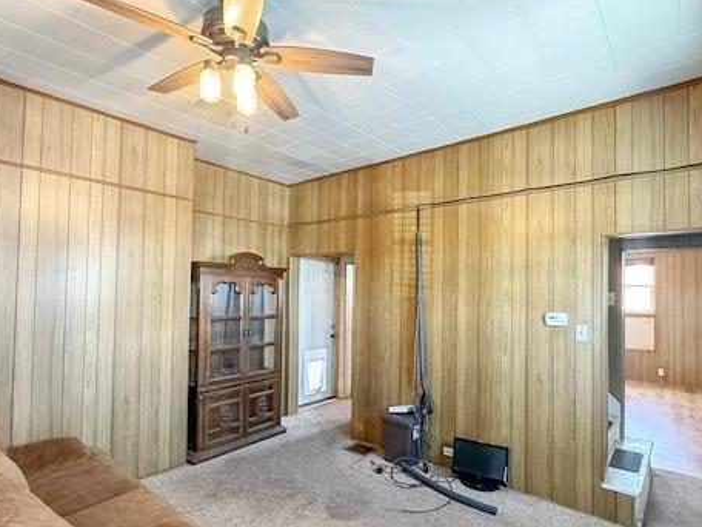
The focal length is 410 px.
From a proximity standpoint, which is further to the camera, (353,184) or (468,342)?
(353,184)

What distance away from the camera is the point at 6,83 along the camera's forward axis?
9.67 ft

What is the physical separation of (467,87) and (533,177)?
1.00 m

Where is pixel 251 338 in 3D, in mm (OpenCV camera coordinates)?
(-1051, 806, 4388)

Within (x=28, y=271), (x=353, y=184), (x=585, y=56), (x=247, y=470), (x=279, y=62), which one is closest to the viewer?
(x=279, y=62)

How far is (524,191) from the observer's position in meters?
3.39

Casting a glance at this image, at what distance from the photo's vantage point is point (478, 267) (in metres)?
3.61

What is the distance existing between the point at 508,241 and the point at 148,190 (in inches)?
123

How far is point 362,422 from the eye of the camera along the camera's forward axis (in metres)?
4.33

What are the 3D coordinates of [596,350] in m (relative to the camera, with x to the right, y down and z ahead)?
(1.80, 0.64, 2.95)

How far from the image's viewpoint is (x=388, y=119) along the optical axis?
133 inches

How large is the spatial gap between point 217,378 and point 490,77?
137 inches

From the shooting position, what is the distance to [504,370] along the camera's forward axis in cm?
338

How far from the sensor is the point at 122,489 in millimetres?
2248

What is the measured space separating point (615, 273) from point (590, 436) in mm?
1433

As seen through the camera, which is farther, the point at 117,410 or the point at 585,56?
the point at 117,410

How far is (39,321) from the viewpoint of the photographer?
9.88 ft

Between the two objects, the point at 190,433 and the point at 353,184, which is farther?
the point at 353,184

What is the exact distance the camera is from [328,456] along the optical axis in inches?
152

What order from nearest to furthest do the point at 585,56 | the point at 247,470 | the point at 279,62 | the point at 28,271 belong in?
the point at 279,62, the point at 585,56, the point at 28,271, the point at 247,470

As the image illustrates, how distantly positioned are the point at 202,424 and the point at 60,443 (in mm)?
1252

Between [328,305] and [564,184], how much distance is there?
368cm

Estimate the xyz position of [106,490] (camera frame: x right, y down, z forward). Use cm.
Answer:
(-133, 124, 223)
